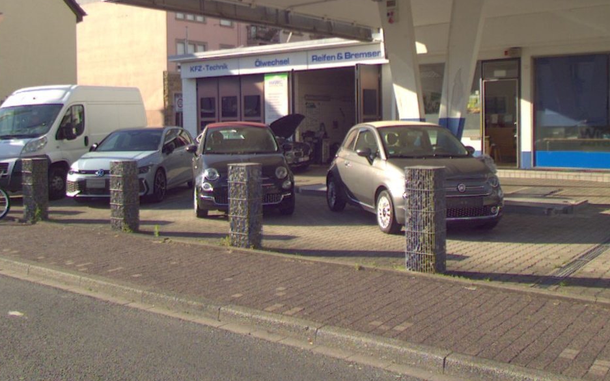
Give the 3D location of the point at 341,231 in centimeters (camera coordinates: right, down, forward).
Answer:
(49, 54, 923)

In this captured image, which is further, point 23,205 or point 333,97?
point 333,97

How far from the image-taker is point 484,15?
1157 centimetres

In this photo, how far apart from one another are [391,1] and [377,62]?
7.46 metres

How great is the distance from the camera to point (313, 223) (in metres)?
9.87

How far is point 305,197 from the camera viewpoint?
13155 millimetres

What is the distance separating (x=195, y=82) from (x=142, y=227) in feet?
51.7

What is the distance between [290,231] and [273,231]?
239mm

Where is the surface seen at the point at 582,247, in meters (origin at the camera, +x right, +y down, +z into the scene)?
(3.18, 0.62, 7.87)

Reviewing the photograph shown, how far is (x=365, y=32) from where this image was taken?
17.6 m

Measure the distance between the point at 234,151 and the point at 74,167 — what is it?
353cm

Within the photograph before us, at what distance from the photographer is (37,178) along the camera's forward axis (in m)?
10.4

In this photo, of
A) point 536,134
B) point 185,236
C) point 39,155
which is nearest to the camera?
point 185,236

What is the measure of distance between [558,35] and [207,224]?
10.3 metres

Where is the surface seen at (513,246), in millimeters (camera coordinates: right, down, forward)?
(2426, 616, 7935)

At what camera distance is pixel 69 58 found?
3428cm

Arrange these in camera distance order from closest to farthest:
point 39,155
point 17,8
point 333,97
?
point 39,155 < point 333,97 < point 17,8

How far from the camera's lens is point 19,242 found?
8.84 meters

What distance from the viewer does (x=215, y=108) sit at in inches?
946

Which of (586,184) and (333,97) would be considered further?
(333,97)

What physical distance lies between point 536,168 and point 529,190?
9.84 feet

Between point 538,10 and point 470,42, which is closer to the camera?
point 470,42

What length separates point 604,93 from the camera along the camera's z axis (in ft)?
52.4
